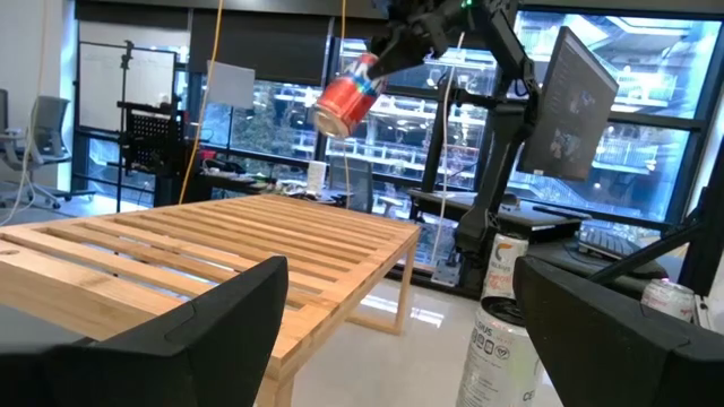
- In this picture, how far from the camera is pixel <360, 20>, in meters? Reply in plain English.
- The distance from the camera to pixel <360, 20> comes out to 3.24 metres.
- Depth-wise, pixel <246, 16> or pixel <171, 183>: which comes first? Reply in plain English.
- Of pixel <246, 16> and pixel <171, 183>, nearest the camera position is pixel <171, 183>.
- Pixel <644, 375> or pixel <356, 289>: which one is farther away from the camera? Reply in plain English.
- Comparing pixel <356, 289> and pixel <644, 375>, the more distant object is pixel <356, 289>.
